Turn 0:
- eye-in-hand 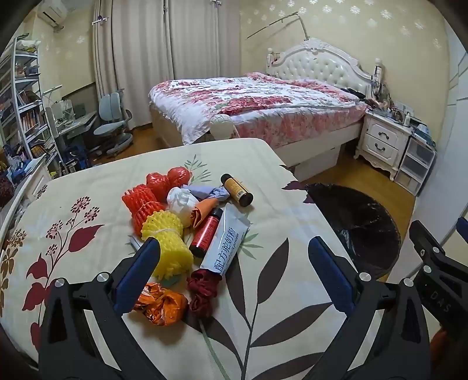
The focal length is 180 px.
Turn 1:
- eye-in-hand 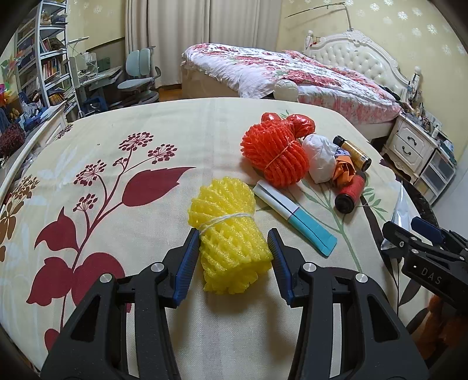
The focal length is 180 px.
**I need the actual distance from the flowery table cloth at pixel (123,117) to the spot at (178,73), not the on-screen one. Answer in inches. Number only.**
102.9

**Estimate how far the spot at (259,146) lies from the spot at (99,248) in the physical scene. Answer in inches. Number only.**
7.0

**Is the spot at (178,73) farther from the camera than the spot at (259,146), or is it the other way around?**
spot at (178,73)

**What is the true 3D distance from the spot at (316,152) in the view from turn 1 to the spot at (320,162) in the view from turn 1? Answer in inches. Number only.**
0.5

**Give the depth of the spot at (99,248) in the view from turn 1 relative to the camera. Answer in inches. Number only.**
4.8

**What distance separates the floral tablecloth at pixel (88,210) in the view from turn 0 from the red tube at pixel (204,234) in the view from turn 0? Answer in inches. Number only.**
10.1

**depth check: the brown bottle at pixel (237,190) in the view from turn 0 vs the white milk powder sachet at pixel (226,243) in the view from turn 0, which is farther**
brown bottle

